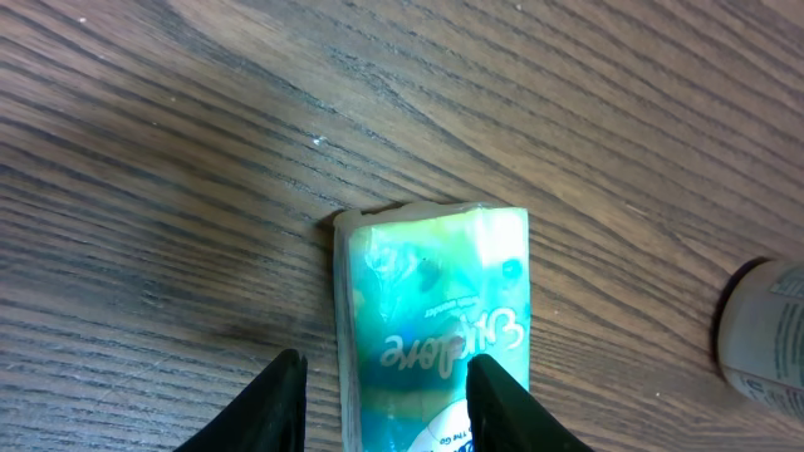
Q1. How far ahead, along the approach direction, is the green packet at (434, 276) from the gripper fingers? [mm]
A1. 13 mm more.

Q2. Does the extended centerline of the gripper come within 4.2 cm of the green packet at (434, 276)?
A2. Yes.

